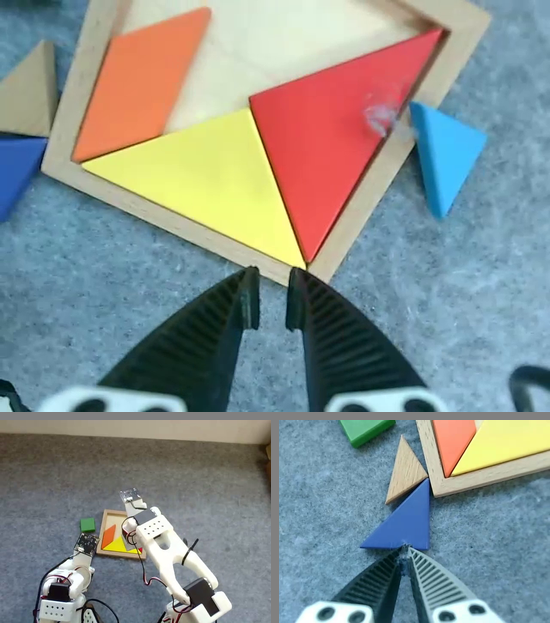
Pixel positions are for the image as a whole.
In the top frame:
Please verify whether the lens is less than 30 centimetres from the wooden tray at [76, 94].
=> Yes.
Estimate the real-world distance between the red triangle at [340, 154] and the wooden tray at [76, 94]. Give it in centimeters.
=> 9.6 centimetres.
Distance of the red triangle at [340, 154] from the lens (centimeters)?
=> 14.0 centimetres.
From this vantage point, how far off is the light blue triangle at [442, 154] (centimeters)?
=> 13.6 centimetres.
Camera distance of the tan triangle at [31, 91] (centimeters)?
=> 13.8 centimetres.
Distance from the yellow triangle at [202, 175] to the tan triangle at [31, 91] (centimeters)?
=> 6.6 centimetres.
